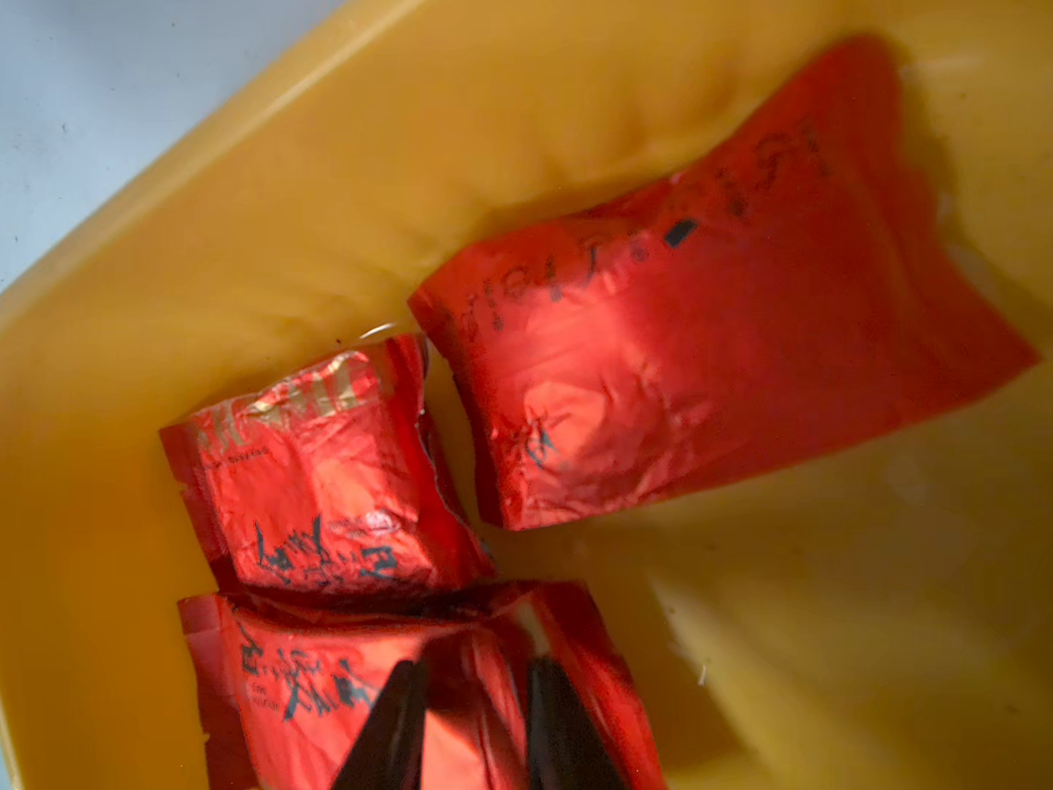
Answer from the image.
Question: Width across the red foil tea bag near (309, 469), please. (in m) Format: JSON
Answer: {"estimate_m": 0.047}

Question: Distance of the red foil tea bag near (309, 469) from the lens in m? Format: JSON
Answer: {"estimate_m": 0.106}

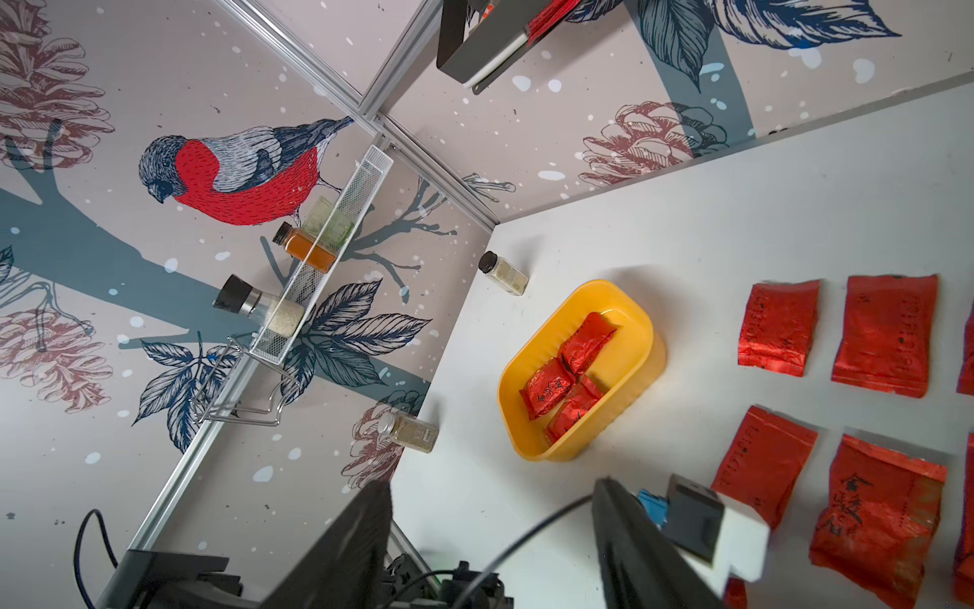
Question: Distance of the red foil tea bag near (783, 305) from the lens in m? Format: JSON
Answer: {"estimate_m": 0.356}

